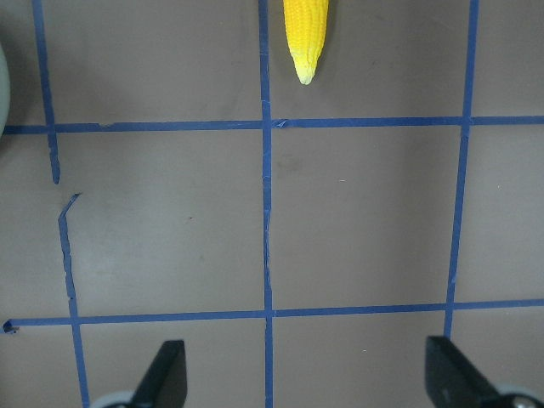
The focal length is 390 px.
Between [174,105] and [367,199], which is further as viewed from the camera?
[367,199]

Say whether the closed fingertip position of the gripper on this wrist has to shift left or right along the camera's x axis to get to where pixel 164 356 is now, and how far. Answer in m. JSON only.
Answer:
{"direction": "left", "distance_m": 0.048}

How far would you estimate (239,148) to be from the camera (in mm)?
461

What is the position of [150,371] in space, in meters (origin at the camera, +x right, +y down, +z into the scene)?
(-0.038, 0.052, 0.122)

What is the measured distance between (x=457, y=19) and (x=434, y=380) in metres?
0.43

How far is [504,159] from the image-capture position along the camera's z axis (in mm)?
479

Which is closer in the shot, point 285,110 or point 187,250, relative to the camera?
point 285,110

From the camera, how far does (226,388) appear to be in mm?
527

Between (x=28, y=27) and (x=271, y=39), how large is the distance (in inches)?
10.34

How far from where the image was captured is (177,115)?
0.45m

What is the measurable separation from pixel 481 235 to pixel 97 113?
487 millimetres

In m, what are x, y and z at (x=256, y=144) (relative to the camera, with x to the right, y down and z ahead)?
(-0.020, -0.071, 0.461)

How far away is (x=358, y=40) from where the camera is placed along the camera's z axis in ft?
1.45

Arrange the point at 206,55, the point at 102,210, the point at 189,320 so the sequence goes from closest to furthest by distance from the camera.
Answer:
the point at 206,55 → the point at 102,210 → the point at 189,320

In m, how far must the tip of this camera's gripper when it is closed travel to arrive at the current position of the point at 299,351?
0.39

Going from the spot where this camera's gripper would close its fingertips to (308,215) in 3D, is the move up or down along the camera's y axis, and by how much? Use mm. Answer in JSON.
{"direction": "up", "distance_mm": 45}

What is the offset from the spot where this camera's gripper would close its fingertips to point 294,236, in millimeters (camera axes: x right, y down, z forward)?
(14, -19, 327)

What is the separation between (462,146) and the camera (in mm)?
473

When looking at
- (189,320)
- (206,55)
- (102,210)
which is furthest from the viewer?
(189,320)

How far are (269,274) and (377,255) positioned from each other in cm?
13.9

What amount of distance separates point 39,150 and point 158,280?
0.670ft

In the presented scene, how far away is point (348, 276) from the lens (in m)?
0.50

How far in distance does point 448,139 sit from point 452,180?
1.98 inches

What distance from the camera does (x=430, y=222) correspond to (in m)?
0.49

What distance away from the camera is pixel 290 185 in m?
0.47

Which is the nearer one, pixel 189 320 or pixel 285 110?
pixel 285 110

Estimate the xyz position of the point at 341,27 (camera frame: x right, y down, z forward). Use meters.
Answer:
(0.076, -0.198, 0.438)
